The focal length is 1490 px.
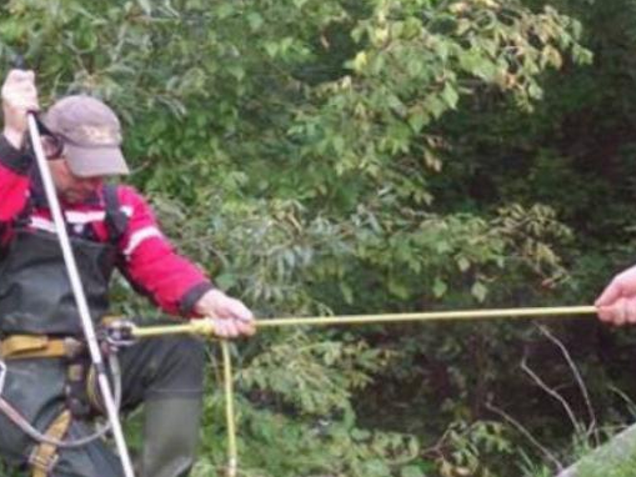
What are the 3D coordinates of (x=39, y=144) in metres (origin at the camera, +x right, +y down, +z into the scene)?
(-0.82, -0.28, 4.53)

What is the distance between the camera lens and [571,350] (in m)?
11.8

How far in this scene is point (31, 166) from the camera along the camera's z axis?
4.69 metres

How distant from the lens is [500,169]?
42.6 feet

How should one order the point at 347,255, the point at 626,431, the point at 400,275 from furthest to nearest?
the point at 400,275 → the point at 347,255 → the point at 626,431

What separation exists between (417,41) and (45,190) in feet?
9.07

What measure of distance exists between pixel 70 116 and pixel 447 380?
22.3ft

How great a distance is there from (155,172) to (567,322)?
19.5ft

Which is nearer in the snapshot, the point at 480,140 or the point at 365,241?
the point at 365,241

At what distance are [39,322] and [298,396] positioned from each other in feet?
5.17

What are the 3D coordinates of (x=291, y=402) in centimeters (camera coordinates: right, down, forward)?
(-11, 72, 654)

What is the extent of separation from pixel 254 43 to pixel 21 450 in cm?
300

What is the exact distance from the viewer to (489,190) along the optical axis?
1290cm

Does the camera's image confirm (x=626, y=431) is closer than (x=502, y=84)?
Yes

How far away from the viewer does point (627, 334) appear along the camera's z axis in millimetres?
11942

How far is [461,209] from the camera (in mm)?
12351

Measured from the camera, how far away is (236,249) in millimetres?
5990

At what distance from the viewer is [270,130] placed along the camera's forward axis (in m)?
7.59

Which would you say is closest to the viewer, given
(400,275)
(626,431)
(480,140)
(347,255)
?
(626,431)

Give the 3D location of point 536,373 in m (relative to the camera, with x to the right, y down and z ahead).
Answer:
(1.68, 1.04, 11.38)

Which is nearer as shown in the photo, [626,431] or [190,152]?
[626,431]

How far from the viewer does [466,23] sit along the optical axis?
7242mm

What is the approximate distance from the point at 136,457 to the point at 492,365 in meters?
5.82
